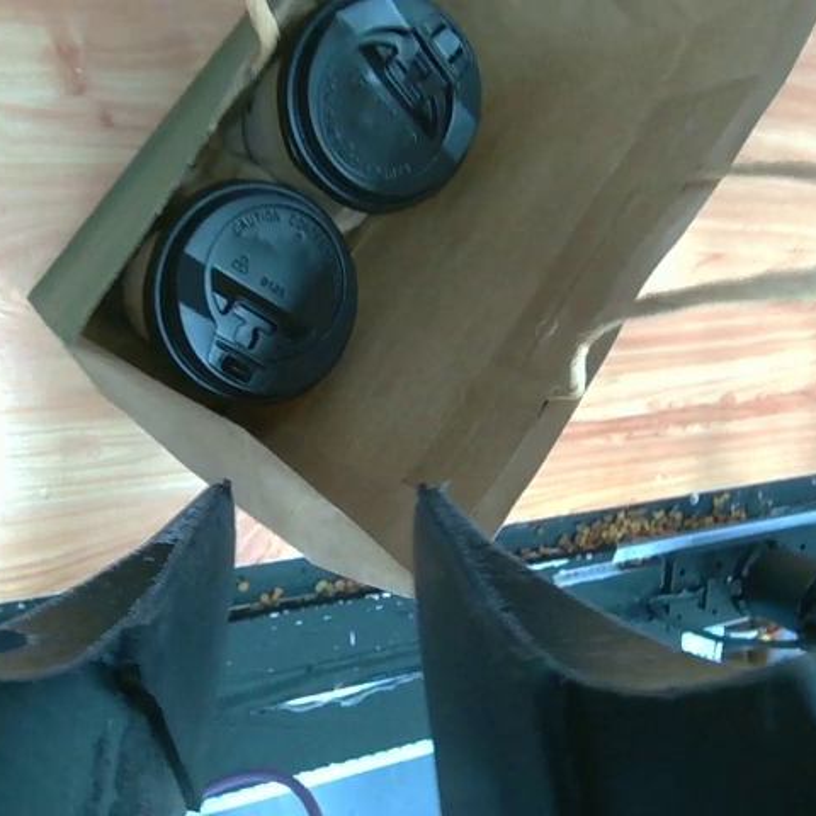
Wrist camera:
Question: Checking alignment with the black lid at (x=379, y=89): does the arm go left or right?
Answer: Right

Question: I need the approach-axis distance from the fingertips to the black lid at (x=379, y=89). Measure in centimetres.
Answer: About 21.2 cm

